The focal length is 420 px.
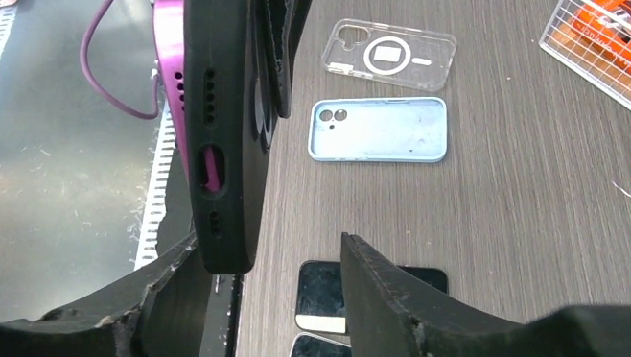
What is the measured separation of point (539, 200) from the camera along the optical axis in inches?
16.78

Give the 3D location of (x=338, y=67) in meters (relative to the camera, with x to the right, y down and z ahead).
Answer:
(0.028, -0.138, 0.528)

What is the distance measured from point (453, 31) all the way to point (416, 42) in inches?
1.75

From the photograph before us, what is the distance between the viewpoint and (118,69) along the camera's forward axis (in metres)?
0.600

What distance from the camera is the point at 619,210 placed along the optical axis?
16.14 inches

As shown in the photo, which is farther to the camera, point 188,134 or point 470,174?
point 470,174

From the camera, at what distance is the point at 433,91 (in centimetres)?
49.3

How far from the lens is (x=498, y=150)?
0.453 m

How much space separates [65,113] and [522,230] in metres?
0.613

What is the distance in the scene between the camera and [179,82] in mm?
82

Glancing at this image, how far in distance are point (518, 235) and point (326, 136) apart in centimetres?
22.6

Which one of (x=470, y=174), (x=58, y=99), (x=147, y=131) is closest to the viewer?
(x=470, y=174)

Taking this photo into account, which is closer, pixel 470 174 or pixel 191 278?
pixel 191 278

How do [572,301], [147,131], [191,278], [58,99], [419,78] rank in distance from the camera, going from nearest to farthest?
[191,278] < [572,301] < [419,78] < [147,131] < [58,99]

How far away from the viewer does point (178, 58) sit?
80mm

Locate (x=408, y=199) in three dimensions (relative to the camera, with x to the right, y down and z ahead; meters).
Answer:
(0.099, 0.022, 0.450)

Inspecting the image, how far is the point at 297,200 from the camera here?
18.62 inches

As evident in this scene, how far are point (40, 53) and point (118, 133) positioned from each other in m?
0.243

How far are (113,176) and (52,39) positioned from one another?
0.303m

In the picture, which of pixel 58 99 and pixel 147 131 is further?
pixel 58 99

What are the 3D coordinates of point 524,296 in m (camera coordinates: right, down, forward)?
(0.194, 0.110, 0.396)

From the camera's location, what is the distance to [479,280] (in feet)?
1.337

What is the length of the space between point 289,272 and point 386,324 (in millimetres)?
373
